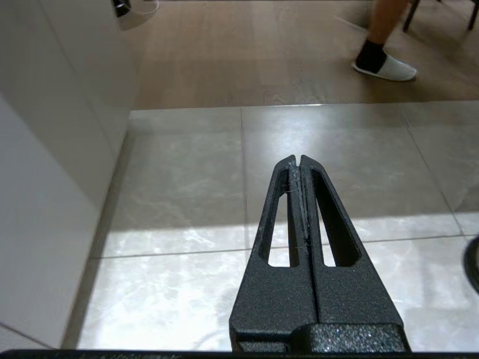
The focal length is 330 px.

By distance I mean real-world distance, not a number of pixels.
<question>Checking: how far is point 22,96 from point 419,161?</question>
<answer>1086 millimeters</answer>
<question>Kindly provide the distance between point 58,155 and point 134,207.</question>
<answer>338 millimeters</answer>
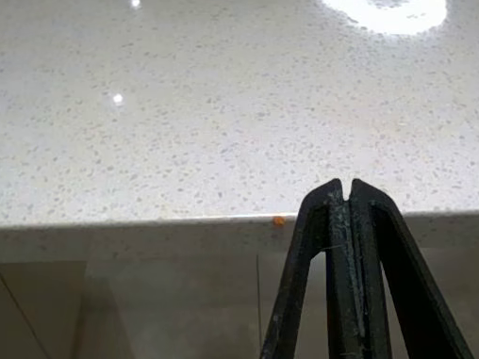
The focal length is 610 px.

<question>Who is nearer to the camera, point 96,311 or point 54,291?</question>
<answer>point 54,291</answer>
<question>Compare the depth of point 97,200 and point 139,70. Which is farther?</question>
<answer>point 139,70</answer>
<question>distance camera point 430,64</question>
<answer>501 millimeters</answer>
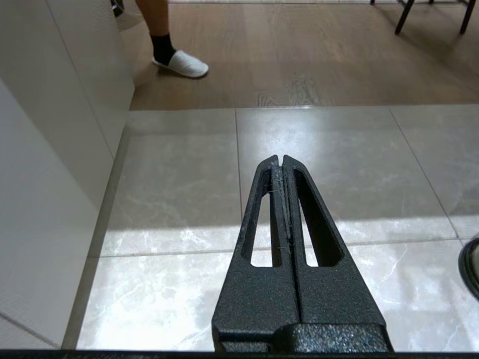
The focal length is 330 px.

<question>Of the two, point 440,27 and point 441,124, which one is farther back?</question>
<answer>point 440,27</answer>
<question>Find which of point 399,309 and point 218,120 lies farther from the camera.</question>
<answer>point 218,120</answer>
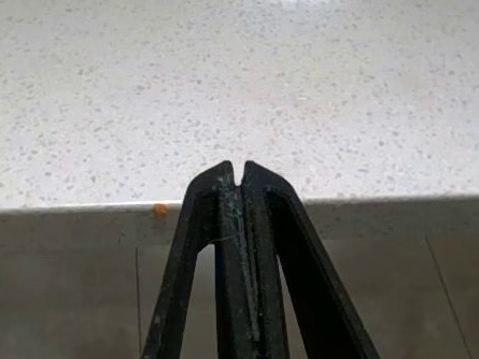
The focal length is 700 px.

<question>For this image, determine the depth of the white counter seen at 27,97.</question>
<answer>441 millimeters</answer>
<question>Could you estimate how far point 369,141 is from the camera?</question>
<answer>443 millimeters</answer>
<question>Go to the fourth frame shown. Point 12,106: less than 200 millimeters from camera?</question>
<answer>no</answer>
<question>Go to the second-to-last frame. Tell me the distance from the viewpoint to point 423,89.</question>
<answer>1400 millimeters</answer>
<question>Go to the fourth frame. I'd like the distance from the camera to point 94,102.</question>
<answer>442 millimeters</answer>
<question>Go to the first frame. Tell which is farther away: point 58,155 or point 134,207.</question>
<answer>point 134,207</answer>
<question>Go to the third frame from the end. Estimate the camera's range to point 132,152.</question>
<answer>437 millimeters</answer>
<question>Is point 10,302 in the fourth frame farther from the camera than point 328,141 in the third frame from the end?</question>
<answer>yes</answer>
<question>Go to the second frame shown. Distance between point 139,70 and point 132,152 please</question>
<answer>94 millimeters</answer>
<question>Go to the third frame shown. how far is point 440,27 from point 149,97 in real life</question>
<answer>1673 millimeters</answer>
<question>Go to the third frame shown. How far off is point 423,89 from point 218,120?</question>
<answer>915 millimeters</answer>
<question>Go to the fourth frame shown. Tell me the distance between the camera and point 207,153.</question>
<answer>421 millimeters</answer>
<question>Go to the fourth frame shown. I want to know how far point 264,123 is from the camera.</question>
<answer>445 millimeters</answer>
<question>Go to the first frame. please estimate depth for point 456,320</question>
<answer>718 millimeters</answer>
